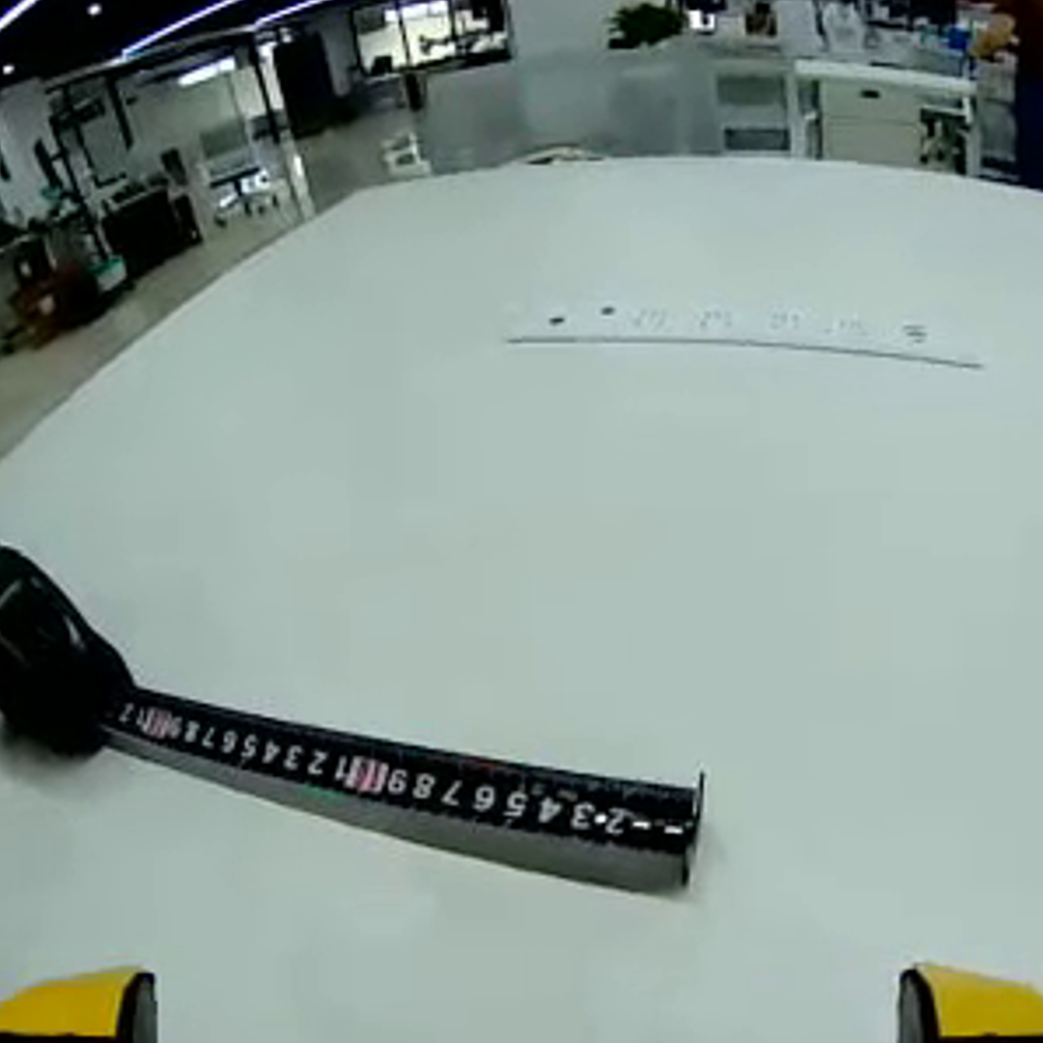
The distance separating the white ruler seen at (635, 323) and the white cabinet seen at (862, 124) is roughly 2831 millimetres.
